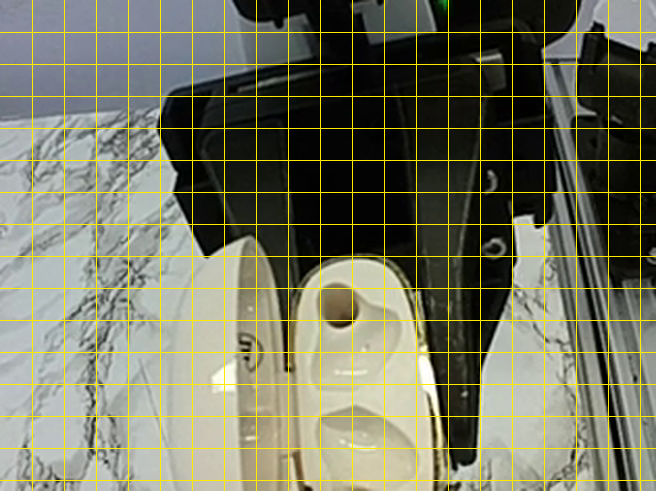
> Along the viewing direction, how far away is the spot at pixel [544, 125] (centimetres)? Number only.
17.4
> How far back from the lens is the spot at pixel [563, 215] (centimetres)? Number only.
52.7
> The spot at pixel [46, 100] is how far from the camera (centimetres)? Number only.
81.9
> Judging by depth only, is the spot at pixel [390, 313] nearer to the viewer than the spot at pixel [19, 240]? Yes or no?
yes
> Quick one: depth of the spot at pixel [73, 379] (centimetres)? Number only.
47.6
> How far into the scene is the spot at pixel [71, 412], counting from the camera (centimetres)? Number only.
45.4
